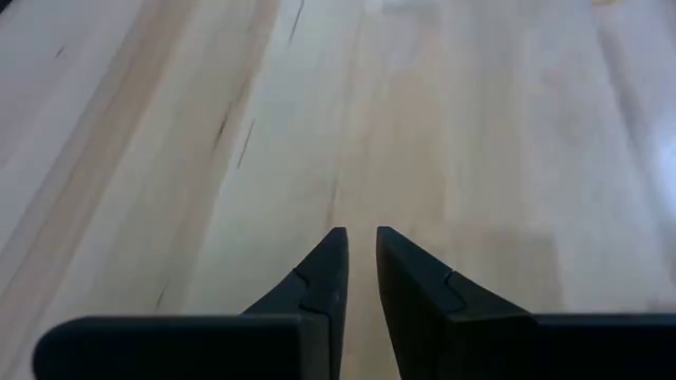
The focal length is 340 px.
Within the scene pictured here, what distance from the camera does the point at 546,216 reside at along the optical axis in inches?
5.46

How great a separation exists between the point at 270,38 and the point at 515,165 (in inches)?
5.25

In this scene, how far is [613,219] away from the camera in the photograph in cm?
13.9

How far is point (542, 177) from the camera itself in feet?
0.482

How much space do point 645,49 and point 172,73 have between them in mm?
248

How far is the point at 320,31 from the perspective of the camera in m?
0.182

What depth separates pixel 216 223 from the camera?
0.131m

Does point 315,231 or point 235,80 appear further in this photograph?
point 235,80

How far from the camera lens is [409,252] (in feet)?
0.286

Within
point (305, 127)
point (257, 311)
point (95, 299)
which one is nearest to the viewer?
point (257, 311)

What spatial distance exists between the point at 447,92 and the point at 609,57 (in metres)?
0.097

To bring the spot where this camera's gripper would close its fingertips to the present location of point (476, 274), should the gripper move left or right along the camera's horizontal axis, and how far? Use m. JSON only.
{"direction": "right", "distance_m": 0.041}

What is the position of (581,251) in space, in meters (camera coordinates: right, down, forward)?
(0.095, 0.024, 0.132)

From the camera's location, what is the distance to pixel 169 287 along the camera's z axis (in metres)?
0.120

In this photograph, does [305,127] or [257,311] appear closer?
[257,311]

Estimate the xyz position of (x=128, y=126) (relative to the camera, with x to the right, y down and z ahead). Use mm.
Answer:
(-91, -27, 149)

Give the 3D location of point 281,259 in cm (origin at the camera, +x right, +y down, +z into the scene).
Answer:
(-2.0, 2.6, 12.6)

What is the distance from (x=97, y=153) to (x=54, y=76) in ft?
0.174

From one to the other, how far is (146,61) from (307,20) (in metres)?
0.084

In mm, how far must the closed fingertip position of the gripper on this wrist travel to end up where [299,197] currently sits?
41

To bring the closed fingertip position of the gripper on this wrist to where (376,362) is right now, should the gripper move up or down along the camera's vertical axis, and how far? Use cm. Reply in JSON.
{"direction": "down", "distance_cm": 3.8}

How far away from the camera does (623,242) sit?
13.5 centimetres

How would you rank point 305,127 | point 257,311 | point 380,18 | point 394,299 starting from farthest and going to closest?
point 380,18
point 305,127
point 394,299
point 257,311

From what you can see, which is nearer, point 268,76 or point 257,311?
point 257,311

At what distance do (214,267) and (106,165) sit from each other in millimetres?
65

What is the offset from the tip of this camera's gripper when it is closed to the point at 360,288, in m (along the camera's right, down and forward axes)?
(-0.002, 0.017, 0.013)

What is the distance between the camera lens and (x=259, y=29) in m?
0.181
